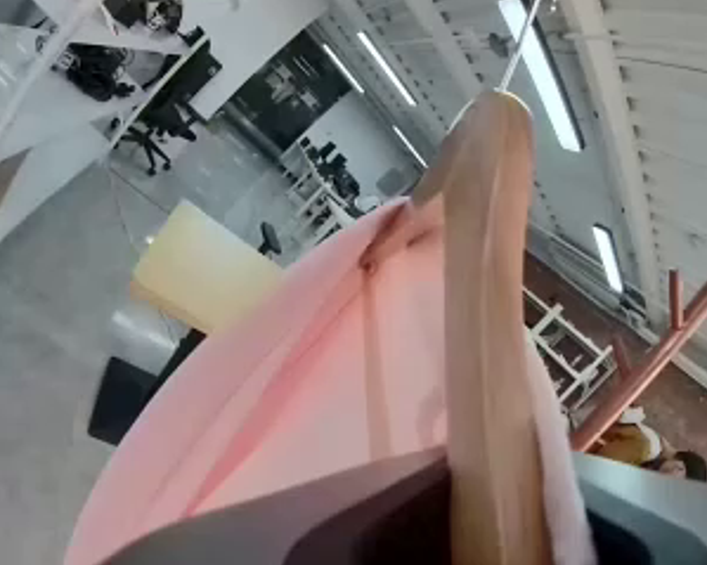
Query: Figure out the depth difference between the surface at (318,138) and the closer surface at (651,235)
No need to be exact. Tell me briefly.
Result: I'd say 11 feet.
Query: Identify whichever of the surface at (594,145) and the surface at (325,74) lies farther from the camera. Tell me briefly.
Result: the surface at (325,74)
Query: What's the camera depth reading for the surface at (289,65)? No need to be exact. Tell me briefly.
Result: The surface at (289,65) sits about 18 feet away.
